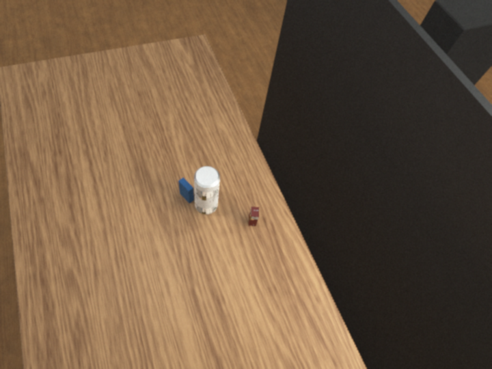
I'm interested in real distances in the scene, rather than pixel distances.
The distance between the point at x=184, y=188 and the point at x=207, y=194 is 7.9 cm.
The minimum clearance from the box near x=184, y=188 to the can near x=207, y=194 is 0.5 cm.
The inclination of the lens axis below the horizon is 59°.
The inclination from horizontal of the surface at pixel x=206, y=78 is 0°.
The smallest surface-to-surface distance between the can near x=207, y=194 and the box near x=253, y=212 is 7.7 cm.
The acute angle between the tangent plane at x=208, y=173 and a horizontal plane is 0°.
